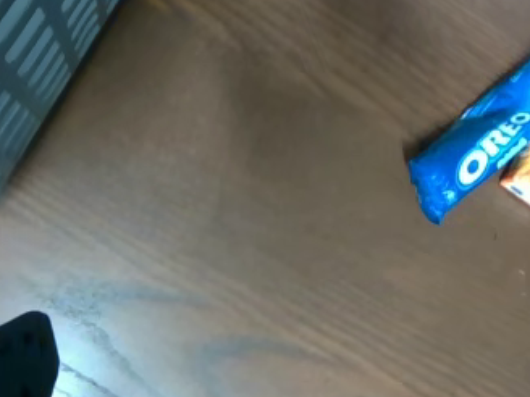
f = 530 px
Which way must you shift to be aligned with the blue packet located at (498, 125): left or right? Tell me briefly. Right.
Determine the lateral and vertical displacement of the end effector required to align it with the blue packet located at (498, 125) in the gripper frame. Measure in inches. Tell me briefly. Go 6.1 inches right and 3.4 inches down.
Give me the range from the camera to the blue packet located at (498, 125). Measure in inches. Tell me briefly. 16.2 inches, roughly.
